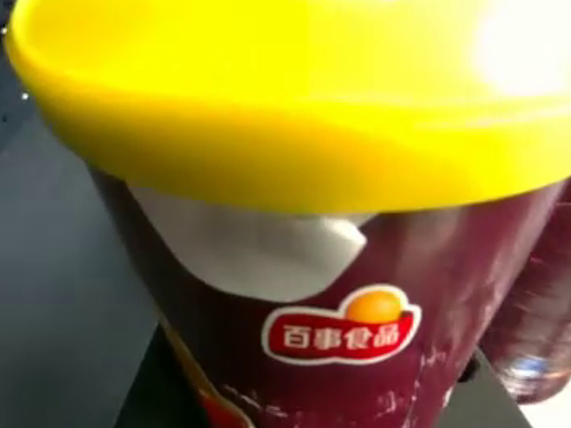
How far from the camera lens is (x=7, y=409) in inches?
9.38

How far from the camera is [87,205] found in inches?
13.18

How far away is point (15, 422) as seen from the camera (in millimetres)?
235

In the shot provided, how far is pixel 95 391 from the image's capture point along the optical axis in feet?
0.83

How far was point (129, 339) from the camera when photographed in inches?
10.89

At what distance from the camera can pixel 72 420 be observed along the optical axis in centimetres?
24.1

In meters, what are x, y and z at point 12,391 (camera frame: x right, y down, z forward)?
(-0.133, 0.086, 0.245)

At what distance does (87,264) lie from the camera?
0.30 metres

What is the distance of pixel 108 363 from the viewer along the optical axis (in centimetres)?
26.4

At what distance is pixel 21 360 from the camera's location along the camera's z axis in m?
0.26
